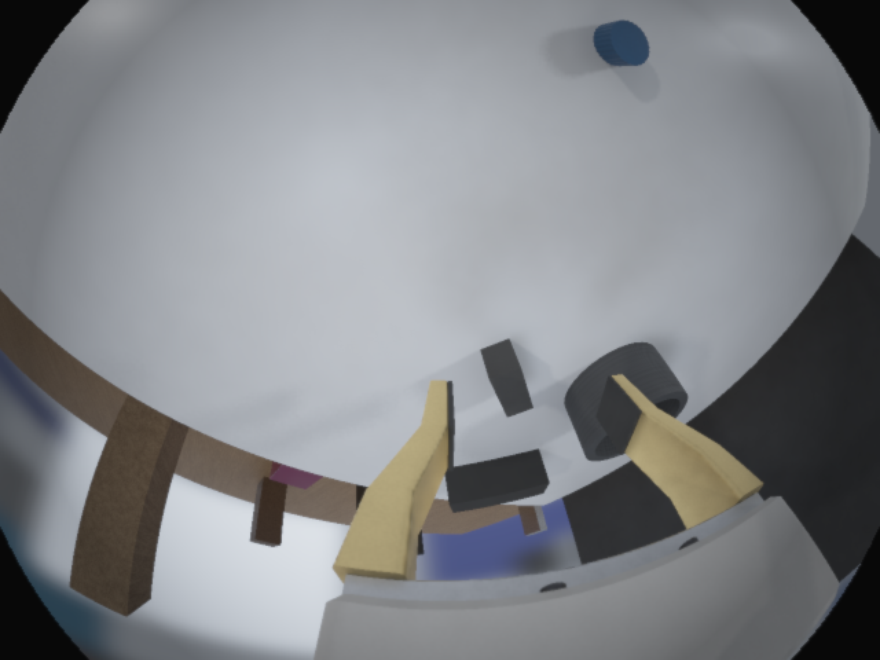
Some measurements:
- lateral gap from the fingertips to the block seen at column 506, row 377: Left: 0.3 cm.
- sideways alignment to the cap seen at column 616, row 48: Right: 2.6 cm.
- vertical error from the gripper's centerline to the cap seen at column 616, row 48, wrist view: Up: 14.3 cm.
